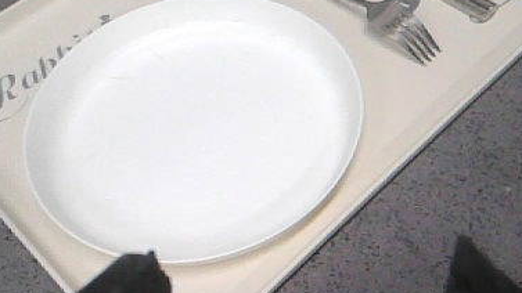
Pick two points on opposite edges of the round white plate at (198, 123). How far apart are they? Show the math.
Real size ≈ 18.1 cm
Opposite edges: (27, 128), (359, 128)
Apparent size = 359 - 27 = 332 px
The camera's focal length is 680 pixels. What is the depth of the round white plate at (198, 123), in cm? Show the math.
Distance from the camera = focal length * real size / apparent size = 680 * 18.1 / 332 = 37.1 cm
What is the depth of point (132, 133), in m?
0.385
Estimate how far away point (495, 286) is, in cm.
10.0
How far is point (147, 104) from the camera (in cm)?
39.6
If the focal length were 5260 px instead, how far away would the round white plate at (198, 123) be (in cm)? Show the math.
Distance from the camera = focal length * real size / apparent size = 5260 * 18.1 / 332 = 286.8 cm
